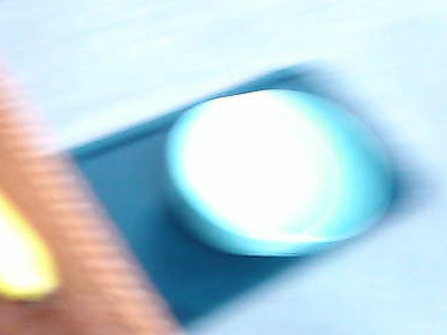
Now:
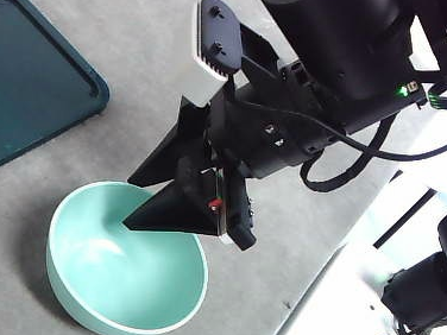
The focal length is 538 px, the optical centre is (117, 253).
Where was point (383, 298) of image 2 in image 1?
out of view
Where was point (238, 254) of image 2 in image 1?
out of view
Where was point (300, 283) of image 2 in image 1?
out of view
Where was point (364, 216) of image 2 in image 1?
out of view
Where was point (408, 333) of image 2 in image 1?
out of view
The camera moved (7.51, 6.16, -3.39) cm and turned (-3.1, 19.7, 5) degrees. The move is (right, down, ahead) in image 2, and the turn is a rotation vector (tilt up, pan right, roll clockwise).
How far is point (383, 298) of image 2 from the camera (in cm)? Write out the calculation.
Same point in image 1: out of view, so can't triangulate
Depth by eye ≈ 54.7 cm
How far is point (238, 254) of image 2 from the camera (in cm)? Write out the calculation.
Same point in image 1: out of view, so can't triangulate
Depth by eye ≈ 50.0 cm
